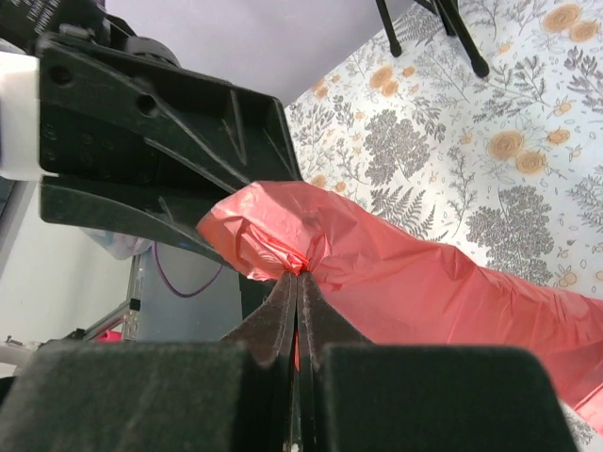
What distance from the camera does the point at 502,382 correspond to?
0.03m

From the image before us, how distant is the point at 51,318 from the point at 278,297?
8.171 feet

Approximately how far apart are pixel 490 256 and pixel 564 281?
0.245ft

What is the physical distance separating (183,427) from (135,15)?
806mm

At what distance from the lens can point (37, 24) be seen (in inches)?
7.46

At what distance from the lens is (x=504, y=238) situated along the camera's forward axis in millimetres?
413

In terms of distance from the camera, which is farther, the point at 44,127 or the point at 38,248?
the point at 38,248

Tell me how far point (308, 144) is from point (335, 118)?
7.2 centimetres

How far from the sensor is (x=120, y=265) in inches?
99.65

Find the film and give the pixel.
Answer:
(424, 283)

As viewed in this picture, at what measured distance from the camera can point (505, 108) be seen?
470 millimetres

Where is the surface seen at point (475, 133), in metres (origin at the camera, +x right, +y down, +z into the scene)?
(0.229, -0.128, 0.486)

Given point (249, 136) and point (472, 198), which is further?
point (472, 198)

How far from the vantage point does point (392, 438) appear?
2.9 centimetres

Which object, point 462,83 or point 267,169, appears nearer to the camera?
point 267,169

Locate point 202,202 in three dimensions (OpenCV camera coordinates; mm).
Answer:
(-48, -13, 177)

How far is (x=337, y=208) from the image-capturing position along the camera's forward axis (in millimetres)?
160

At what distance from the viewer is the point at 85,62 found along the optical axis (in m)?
0.14
